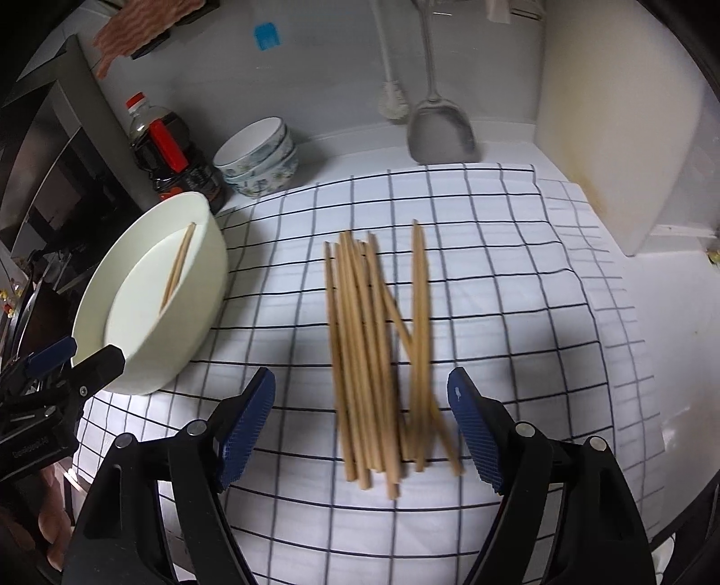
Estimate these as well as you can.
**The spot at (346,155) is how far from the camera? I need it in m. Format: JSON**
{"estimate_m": 0.399}

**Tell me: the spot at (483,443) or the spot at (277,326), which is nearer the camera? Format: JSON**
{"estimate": "spot at (483,443)"}

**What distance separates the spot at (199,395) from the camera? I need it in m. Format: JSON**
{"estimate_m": 0.230}

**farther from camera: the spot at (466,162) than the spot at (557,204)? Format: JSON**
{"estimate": true}

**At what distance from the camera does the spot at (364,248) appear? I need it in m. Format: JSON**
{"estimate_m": 0.279}

